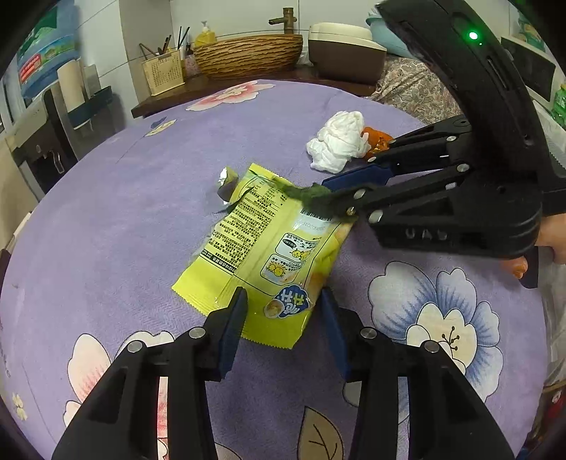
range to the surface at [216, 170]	193 millimeters
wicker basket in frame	YES
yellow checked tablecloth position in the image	Not in the image
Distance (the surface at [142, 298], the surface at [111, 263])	50 millimeters
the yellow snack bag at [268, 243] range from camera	145 millimeters
